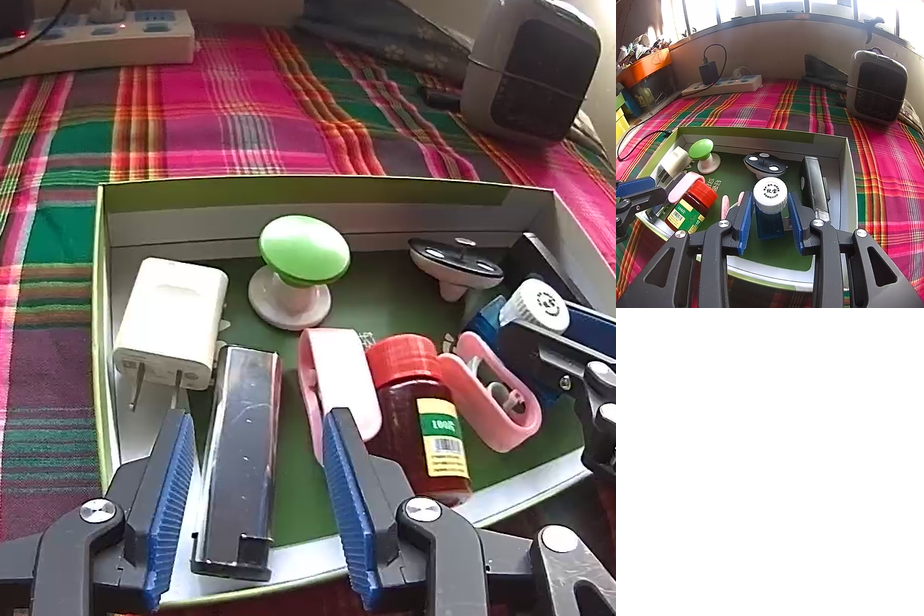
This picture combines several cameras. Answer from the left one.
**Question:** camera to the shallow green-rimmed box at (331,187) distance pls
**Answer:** 0.194 m

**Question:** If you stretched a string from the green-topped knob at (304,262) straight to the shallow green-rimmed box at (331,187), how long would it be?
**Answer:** 0.050 m

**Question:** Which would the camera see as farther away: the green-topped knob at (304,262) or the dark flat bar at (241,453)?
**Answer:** the green-topped knob

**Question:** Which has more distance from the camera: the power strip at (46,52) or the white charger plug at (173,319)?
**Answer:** the power strip

